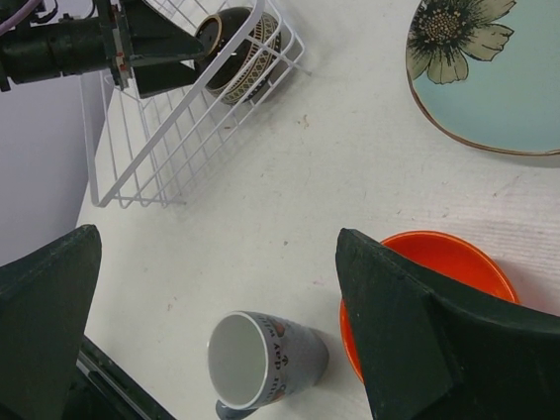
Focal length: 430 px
Does dragging the orange-red bowl @ (443, 262) leftward take it away from the middle of the image?
no
Suppose the flower plate @ (542, 53) and a cup placed at the exact middle of the image trade positions. Which way does the cup travel, left or right?
right
For a grab at the centre of this view, which way would the grab be too far relative to the orange-red bowl @ (443, 262), right or left?
left
To put the flower plate @ (542, 53) dead centre, is aiming the camera a bit more to the right the correct fix?
yes
